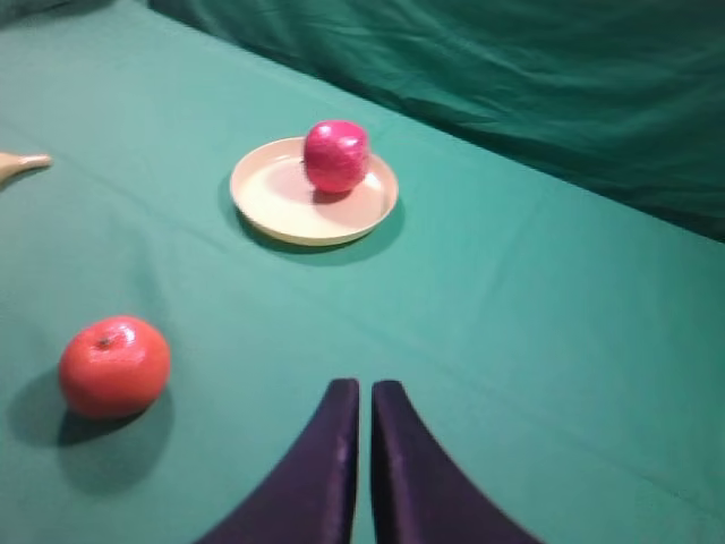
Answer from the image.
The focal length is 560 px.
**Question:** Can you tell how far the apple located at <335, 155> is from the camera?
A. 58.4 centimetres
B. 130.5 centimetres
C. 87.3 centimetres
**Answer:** A

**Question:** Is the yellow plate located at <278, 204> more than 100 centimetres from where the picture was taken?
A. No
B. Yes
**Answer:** A

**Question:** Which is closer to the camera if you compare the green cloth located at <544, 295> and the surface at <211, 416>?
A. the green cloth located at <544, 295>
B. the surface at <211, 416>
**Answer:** B

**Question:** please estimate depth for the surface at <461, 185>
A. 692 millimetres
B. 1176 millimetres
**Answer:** A

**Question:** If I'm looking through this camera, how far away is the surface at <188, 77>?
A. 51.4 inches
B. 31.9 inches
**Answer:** B

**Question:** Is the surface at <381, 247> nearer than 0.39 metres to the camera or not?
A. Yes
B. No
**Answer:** B

